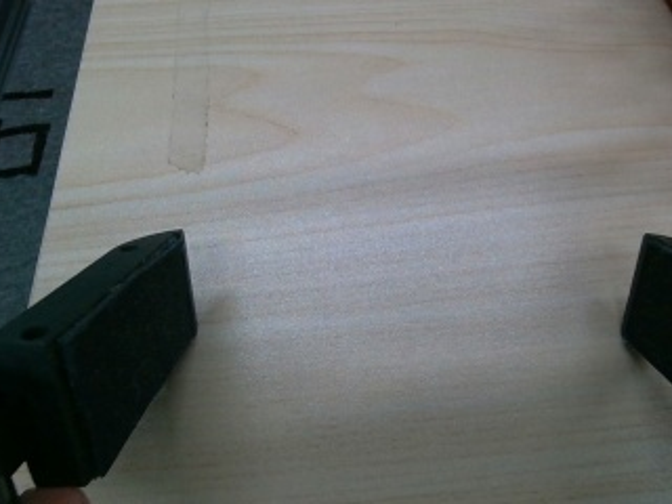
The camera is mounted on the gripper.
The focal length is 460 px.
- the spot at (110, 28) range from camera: 0.138 metres
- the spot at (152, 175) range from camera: 0.116 metres
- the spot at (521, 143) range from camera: 0.113 metres
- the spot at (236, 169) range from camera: 0.115 metres
